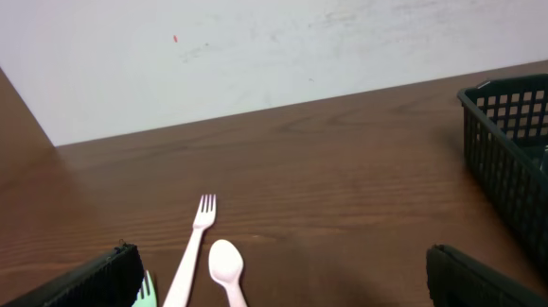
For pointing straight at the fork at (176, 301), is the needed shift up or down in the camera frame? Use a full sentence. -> Aiming the end effector at the fork at (176, 301) requires, in the camera image, a move down.
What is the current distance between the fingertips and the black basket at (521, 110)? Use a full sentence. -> Measured at the fingertips, my distance to the black basket at (521, 110) is 14.8 inches.
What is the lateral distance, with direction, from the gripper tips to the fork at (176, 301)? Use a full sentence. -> With respect to the gripper tips, the lateral displacement of the fork at (176, 301) is 3.7 inches to the left.
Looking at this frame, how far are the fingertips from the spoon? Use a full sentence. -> The distance separating the spoon from the fingertips is 8.9 inches.
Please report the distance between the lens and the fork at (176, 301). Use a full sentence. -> The fork at (176, 301) appears at a camera distance of 10.9 inches.
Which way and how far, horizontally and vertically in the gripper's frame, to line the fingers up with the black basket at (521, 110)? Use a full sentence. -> To line the gripper up with the black basket at (521, 110) in its own frame, it should move 10.7 inches to the right and 1.4 inches down.
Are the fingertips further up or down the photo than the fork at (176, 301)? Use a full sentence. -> In the photo, the fingertips appear further up.
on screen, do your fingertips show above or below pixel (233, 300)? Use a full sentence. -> The fingertips appear above pixel (233, 300) in the image.
